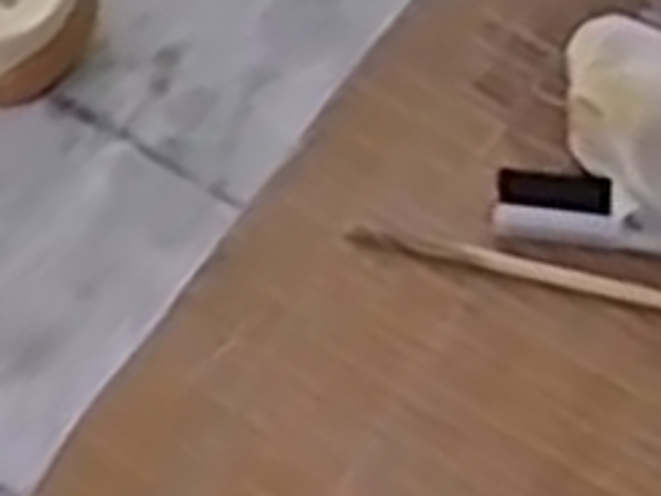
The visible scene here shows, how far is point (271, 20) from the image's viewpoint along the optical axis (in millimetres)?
685

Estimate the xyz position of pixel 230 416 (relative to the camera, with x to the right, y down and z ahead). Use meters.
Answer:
(-0.029, 0.048, 0.555)

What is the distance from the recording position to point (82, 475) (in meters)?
0.538

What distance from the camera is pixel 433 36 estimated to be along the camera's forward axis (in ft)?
2.082

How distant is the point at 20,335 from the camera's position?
1.991ft

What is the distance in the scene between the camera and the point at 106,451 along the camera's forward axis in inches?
21.38

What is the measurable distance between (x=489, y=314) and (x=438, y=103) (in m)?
0.079

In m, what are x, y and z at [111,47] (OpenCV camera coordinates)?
(-0.077, -0.071, 0.670)

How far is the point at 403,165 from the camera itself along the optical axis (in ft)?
1.978

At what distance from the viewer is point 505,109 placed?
622 millimetres

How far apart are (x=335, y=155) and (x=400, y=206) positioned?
2.7cm

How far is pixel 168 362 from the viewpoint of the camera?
0.563m

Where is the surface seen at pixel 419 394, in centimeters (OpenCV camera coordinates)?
(2.6, 4.2, 56.1)

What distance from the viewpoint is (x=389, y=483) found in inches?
21.53
